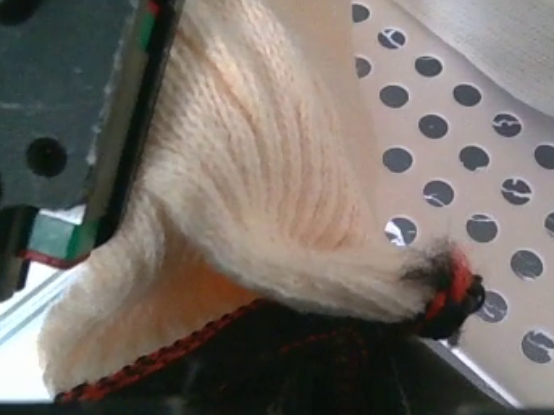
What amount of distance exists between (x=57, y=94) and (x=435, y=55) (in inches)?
5.94

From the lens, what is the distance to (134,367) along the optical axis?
0.312 feet

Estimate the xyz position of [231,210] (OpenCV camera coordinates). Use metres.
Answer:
(-0.006, 0.000, 0.088)

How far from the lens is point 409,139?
178 millimetres

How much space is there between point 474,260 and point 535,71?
0.169 feet

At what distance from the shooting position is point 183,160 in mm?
83

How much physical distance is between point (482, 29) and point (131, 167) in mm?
125

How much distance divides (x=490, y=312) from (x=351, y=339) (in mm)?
69

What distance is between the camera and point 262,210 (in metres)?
0.09

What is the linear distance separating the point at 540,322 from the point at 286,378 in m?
0.09

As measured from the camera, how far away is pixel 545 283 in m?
0.16

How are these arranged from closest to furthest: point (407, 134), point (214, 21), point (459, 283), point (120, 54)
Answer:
point (120, 54), point (214, 21), point (459, 283), point (407, 134)

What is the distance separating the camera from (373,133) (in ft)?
0.58

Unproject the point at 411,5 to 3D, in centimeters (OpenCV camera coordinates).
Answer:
(4.1, -6.1, 18.9)

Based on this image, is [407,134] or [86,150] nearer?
[86,150]

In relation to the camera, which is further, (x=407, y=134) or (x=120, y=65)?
(x=407, y=134)

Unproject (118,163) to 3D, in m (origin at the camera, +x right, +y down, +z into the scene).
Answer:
(-0.018, -0.005, 0.074)

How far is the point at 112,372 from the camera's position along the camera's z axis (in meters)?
0.10

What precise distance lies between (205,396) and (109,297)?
0.02 metres

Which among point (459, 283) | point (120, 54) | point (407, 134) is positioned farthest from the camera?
point (407, 134)

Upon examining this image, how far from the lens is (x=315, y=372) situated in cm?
9.5

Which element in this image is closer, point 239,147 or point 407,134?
point 239,147

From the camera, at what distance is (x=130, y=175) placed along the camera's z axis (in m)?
0.08
